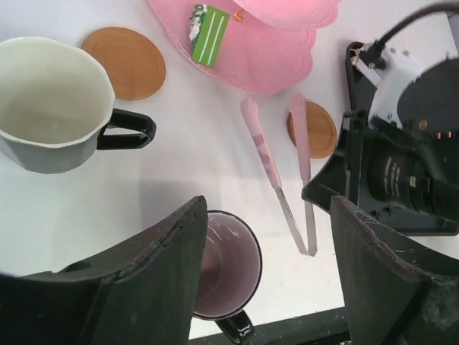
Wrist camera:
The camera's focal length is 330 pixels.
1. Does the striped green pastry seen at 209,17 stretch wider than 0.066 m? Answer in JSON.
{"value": false}
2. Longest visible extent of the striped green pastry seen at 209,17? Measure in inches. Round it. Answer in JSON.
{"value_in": 3}
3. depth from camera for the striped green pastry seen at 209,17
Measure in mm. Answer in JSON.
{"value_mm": 395}
